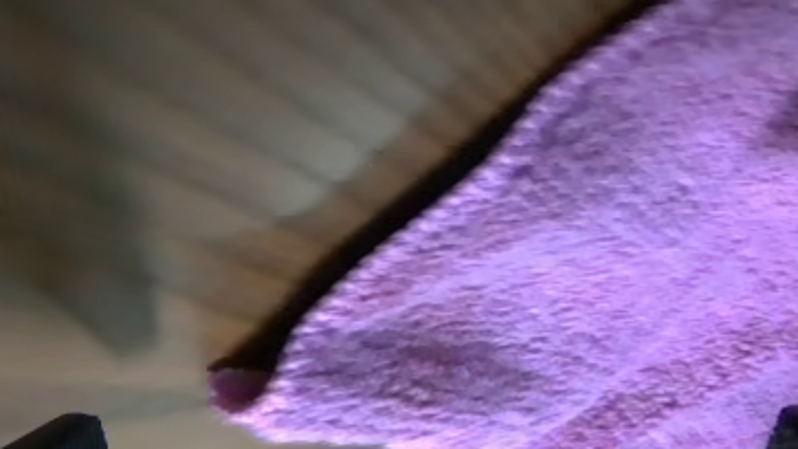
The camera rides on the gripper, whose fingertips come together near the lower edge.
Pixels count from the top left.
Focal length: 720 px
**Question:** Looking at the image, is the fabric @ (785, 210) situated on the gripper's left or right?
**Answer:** right

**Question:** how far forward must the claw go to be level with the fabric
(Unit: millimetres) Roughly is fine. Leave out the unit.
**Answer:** 53

